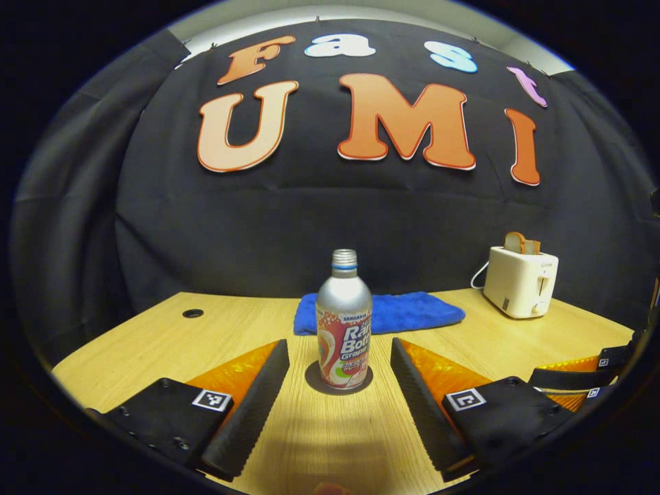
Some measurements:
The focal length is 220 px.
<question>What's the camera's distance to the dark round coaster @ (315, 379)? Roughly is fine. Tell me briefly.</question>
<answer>I'd estimate 24 centimeters.</answer>
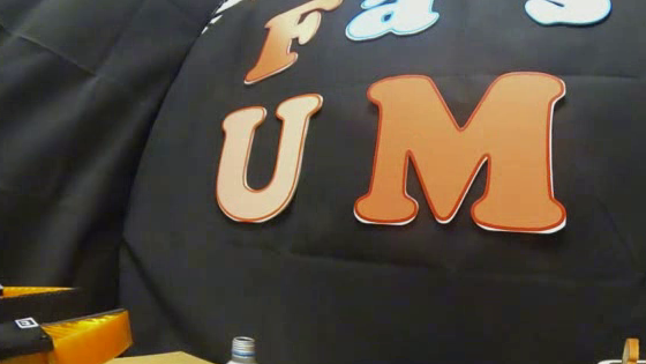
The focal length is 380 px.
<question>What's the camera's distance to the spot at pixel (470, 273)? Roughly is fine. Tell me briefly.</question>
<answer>I'd estimate 53 centimeters.</answer>
